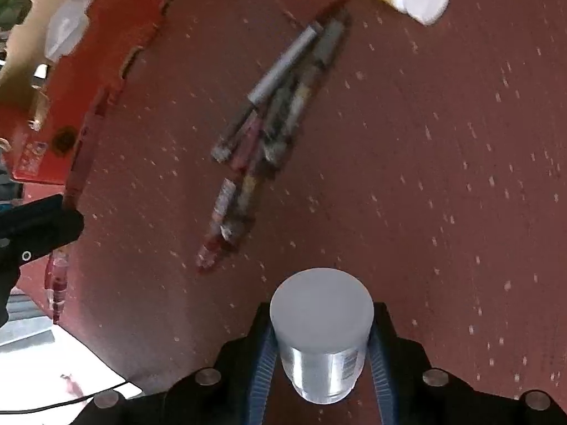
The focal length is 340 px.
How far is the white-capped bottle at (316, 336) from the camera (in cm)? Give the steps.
Real span ≈ 2.8 cm
Endpoints: (274, 336), (369, 336)
Span in the image = 369 - 274 = 95 px
Depth = focal length * real span / span in the image = 340 * 2.8 / 95 = 10.0 cm
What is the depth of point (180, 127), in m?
0.267
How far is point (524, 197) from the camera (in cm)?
19.4
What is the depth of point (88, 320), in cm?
30.2
